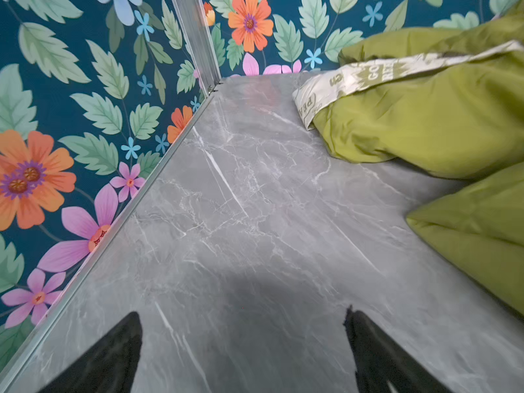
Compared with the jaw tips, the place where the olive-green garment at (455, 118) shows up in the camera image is higher.
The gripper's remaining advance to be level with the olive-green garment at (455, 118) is 12.8 cm.
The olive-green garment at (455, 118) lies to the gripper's right.
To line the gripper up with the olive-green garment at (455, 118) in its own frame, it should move 17.6 cm to the right and 6.2 cm up.
